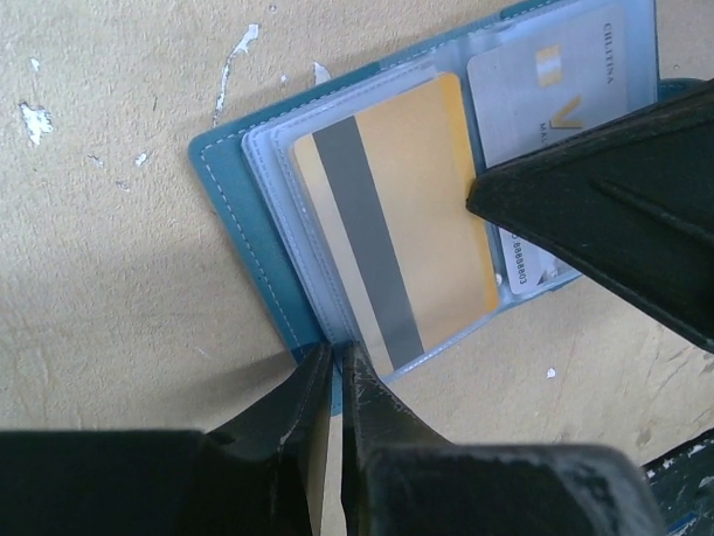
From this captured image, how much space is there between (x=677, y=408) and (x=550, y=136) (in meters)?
0.22

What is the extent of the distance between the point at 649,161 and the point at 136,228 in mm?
133

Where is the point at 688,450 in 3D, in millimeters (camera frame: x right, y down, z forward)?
(216, 118, 288)

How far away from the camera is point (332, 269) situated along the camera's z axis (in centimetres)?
13.6

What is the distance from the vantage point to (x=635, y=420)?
0.25 m

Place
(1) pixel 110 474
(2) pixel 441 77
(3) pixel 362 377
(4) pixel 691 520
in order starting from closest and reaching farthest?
(1) pixel 110 474 < (3) pixel 362 377 < (2) pixel 441 77 < (4) pixel 691 520

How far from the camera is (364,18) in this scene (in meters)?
0.13

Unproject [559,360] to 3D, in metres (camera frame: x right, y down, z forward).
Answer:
(0.094, 0.043, 0.209)

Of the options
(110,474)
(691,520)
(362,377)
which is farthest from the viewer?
(691,520)

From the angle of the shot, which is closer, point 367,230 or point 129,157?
point 129,157

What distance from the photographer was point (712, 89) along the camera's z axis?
0.353ft

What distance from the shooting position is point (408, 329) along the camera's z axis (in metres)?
0.15

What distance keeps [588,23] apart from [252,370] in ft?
0.49

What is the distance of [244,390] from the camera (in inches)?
5.81

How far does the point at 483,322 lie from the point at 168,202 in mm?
114

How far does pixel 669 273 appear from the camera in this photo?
0.387 ft

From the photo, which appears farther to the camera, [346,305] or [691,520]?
[691,520]

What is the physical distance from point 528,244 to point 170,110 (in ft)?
0.40

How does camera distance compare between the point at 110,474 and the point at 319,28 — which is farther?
the point at 319,28

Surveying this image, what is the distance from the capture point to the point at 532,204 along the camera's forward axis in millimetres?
133

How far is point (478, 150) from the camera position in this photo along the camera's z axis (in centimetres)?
14.4

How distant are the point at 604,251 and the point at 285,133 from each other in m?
0.09

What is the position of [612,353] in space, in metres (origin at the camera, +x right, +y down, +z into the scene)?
(0.129, 0.043, 0.224)
